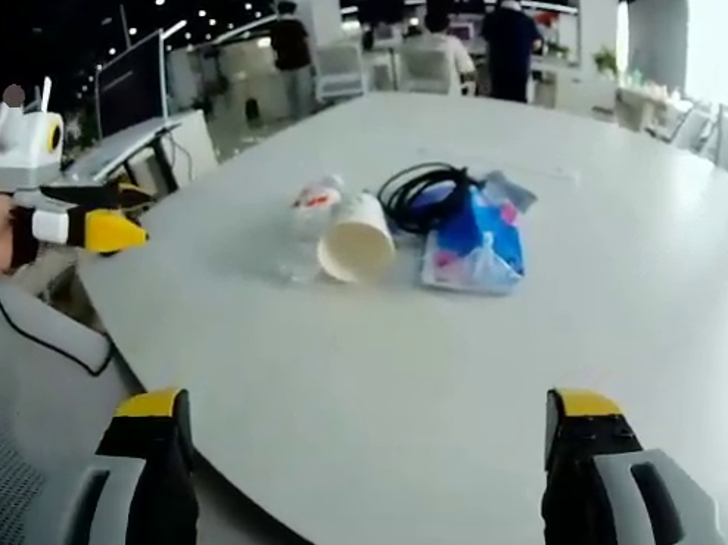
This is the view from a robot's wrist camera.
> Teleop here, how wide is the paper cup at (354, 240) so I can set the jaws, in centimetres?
Around 7 centimetres
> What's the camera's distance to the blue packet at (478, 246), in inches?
Around 10 inches
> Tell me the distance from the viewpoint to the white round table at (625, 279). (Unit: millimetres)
Around 257 millimetres
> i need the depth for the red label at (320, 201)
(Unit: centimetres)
Around 34 centimetres
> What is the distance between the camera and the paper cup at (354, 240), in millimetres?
Around 284 millimetres
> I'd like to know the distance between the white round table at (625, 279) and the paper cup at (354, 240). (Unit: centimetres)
Around 30 centimetres
